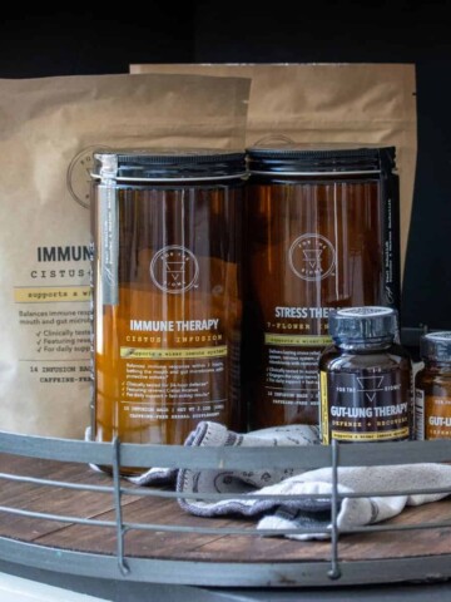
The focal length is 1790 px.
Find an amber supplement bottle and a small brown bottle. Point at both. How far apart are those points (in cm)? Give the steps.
Amber supplement bottle: at (167, 292), depth: about 106.2 cm
Small brown bottle: at (365, 379), depth: about 102.3 cm
Difference in the image plane: about 12.4 cm
Depth difference = 106.2 - 102.3 = 3.9 cm
Straight-line distance = sqrt(difference in the image plane^2 + depth difference^2) = sqrt(12.4^2 + 3.9^2) = 13.0 cm
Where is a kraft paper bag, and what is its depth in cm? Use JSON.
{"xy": [331, 108], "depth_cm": 122.9}
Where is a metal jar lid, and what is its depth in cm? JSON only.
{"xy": [169, 164], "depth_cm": 105.6}
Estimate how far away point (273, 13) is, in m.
1.400
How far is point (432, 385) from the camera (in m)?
1.070
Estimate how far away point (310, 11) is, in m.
1.386
